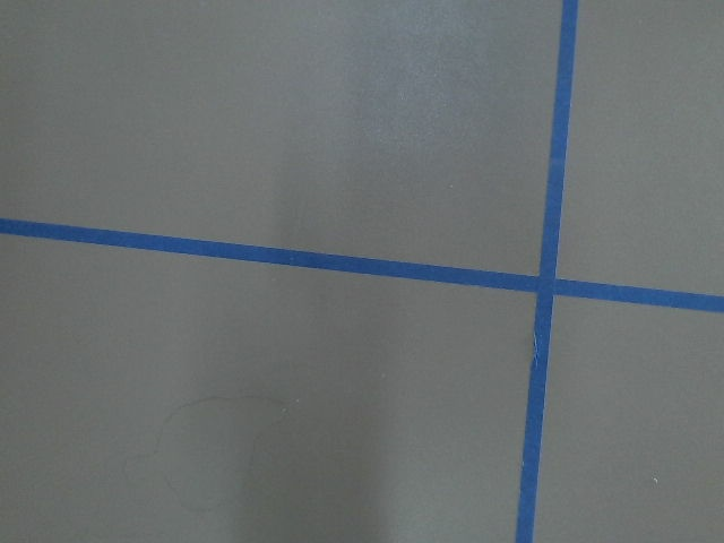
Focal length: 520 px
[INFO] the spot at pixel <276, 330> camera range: 332 mm
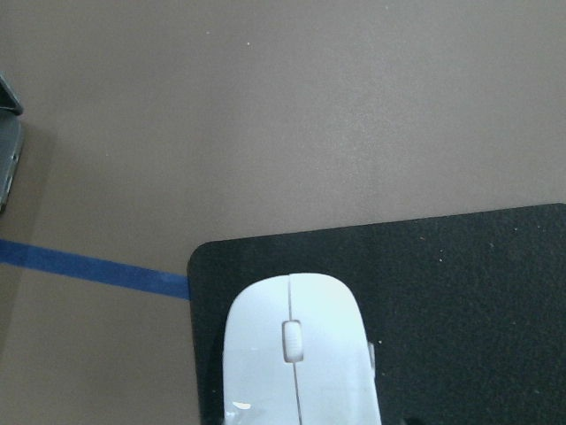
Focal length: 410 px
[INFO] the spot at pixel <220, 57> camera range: 219 mm
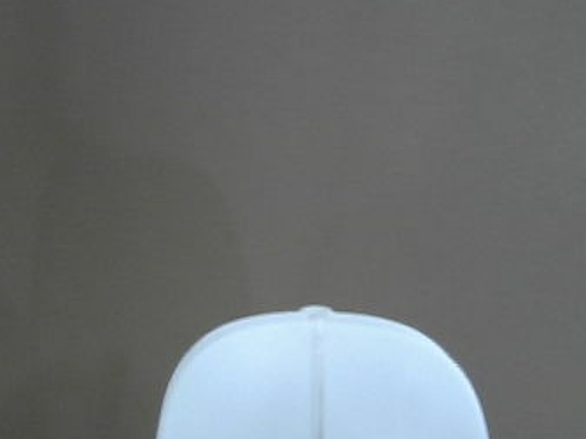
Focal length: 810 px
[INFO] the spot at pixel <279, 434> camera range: 128 mm
